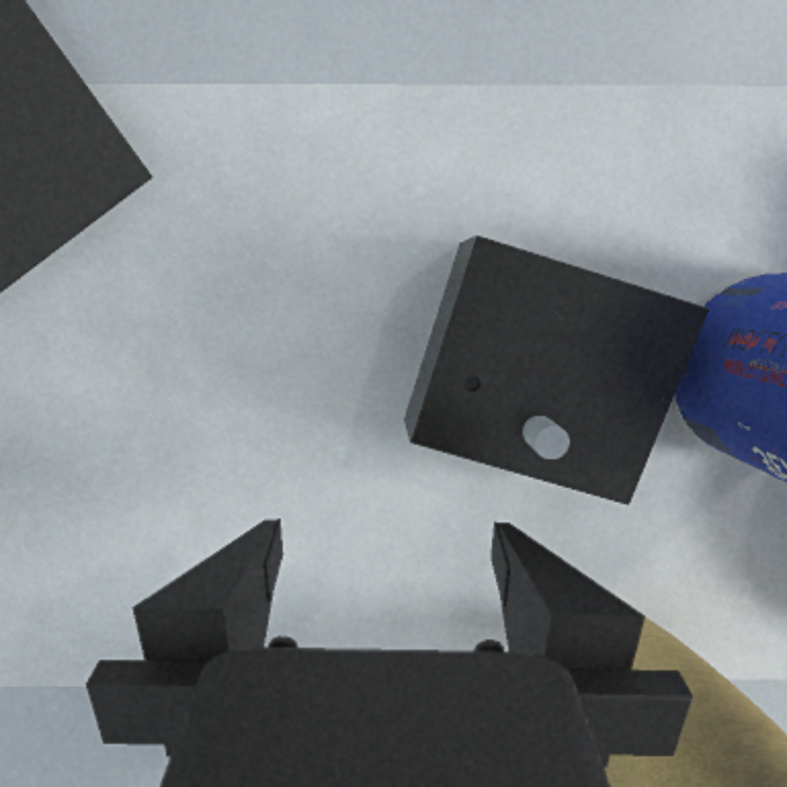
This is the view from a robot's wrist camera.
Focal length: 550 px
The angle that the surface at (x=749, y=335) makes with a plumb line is 0°.
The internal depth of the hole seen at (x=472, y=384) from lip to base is 0.3 cm.
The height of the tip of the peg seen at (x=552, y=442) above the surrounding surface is 1.3 cm.
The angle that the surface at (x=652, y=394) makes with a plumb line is 90°.
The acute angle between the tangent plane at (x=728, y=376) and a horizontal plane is 90°.
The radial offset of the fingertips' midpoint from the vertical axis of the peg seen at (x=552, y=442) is 5.2 cm.
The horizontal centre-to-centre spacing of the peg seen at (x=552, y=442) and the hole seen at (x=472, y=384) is 2.6 cm.
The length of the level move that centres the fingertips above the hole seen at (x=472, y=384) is 4.4 cm.
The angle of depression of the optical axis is 79°.
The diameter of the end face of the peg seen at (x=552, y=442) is 1.0 cm.
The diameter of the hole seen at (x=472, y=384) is 0.5 cm.
